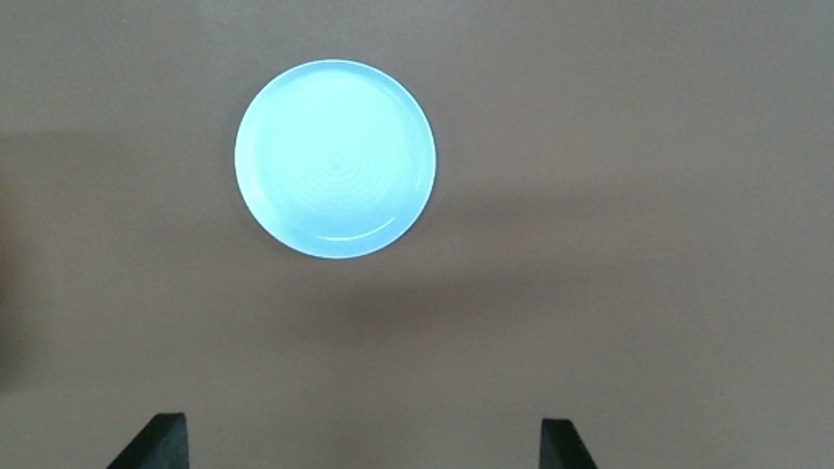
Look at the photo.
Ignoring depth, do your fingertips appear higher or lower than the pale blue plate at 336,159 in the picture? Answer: lower
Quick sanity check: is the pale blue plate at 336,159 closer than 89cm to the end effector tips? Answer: yes
